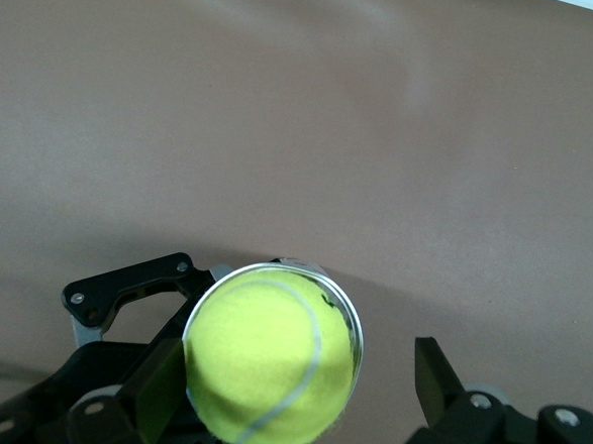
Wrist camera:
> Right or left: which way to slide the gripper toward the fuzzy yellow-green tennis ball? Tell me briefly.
My answer: left.
